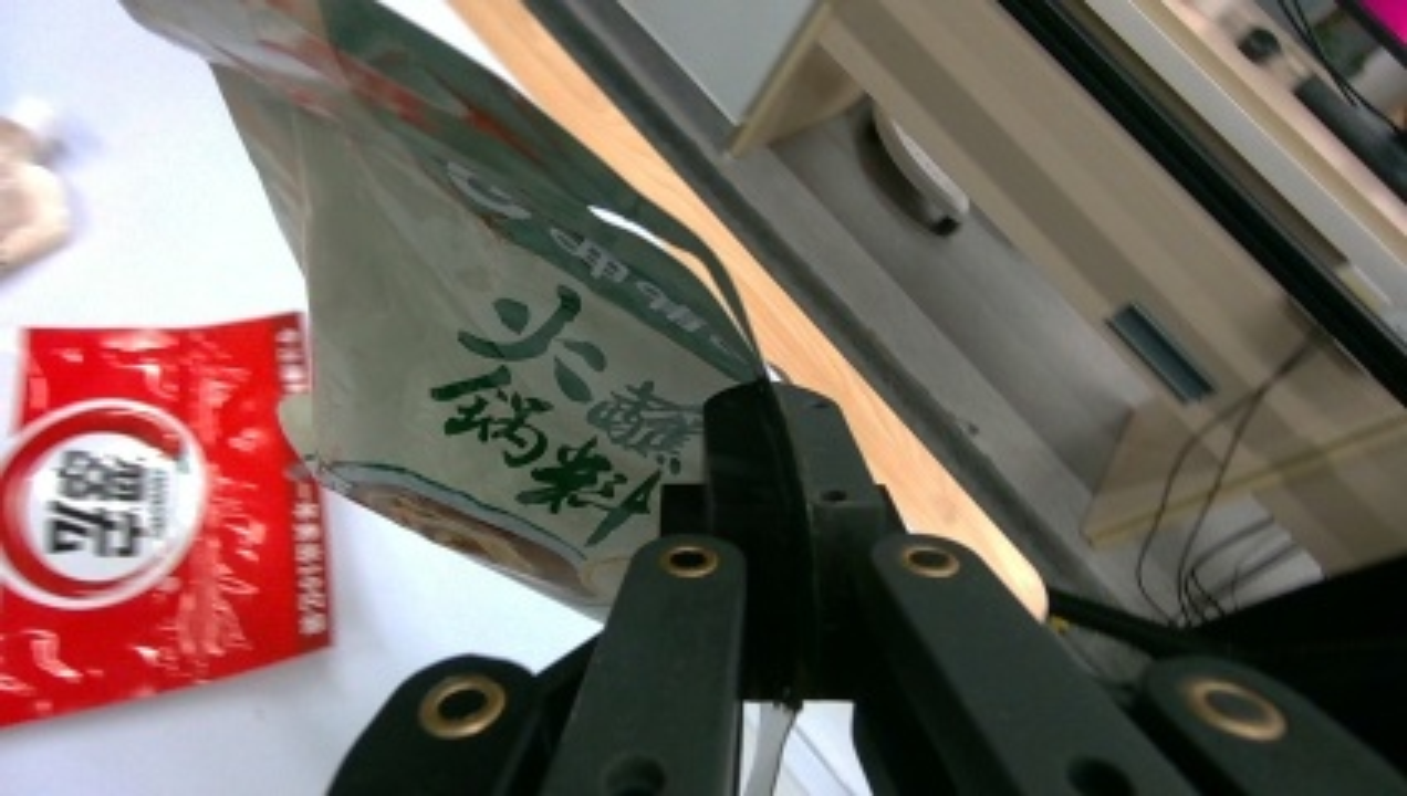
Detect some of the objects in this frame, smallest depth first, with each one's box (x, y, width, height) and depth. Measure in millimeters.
- red seasoning packet: [0, 315, 329, 411], 274 mm
- wooden desk: [455, 0, 590, 614], 510 mm

